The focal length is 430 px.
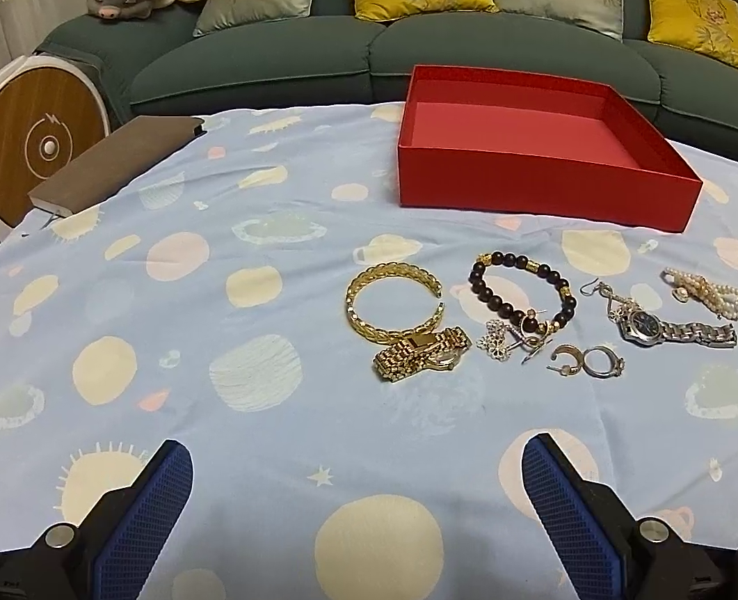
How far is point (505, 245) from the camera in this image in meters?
0.27

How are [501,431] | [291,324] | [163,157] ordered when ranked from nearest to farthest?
[501,431] → [291,324] → [163,157]

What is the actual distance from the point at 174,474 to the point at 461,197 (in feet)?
0.86

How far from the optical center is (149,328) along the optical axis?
0.25 metres

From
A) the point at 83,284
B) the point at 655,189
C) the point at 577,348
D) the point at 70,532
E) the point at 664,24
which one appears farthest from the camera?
the point at 664,24

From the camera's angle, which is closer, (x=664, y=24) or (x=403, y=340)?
(x=403, y=340)

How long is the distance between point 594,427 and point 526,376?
1.72 inches

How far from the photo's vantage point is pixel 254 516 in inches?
6.40

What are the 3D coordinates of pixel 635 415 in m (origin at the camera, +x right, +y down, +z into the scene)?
(0.134, 0.056, 0.181)

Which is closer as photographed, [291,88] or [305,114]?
[305,114]

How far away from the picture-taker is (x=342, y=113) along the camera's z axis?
464 millimetres

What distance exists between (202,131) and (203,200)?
0.620 feet

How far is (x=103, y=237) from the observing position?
0.33 meters

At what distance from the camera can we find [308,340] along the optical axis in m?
0.23

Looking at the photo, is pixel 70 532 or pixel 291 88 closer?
pixel 70 532

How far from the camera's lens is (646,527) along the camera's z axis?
65mm

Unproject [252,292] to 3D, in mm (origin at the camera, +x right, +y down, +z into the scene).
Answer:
(-73, -5, 262)

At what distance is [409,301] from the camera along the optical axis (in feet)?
0.81

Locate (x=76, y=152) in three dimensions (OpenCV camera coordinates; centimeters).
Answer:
(-78.4, -41.2, 92.0)

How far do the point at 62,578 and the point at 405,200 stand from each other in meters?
0.30

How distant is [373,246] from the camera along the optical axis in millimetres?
286

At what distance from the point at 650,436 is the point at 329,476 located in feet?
0.51

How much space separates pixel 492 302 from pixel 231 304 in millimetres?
155
